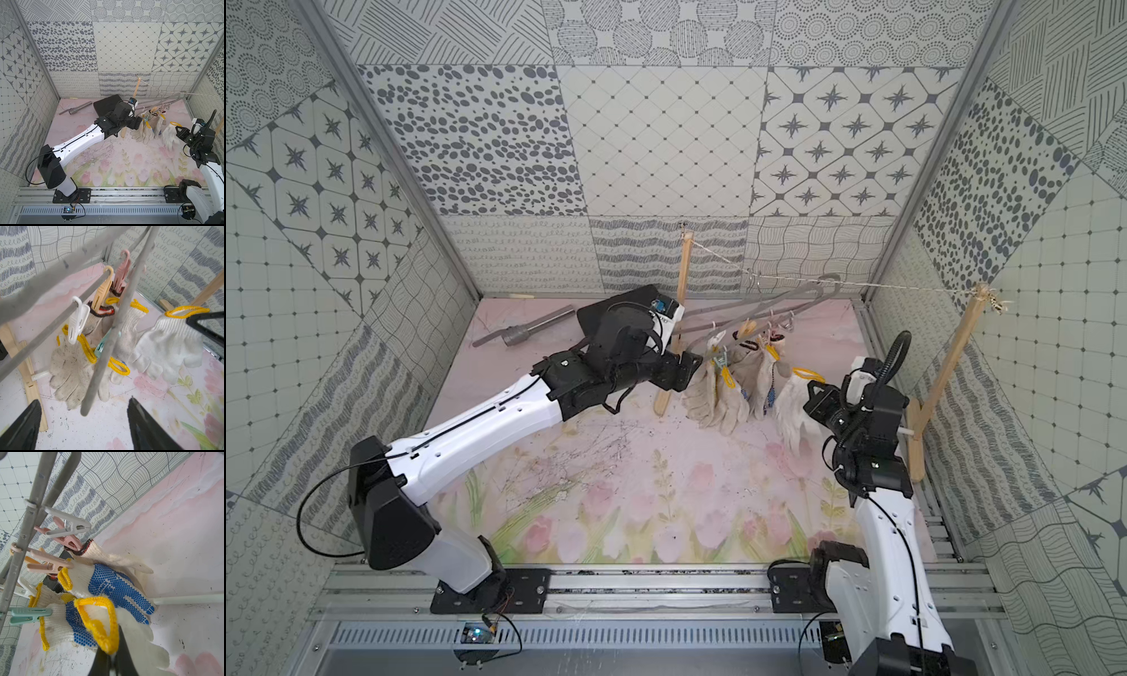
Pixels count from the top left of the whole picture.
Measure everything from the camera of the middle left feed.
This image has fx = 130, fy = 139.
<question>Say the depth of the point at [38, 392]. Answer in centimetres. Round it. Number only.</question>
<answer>28</answer>
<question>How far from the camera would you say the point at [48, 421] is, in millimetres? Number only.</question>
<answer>274</answer>
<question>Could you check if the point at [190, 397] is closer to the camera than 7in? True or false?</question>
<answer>false</answer>
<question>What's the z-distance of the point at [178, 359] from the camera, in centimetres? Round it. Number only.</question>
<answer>30</answer>
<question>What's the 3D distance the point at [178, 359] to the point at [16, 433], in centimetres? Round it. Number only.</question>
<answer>30</answer>
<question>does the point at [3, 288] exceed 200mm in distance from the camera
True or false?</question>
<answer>true</answer>
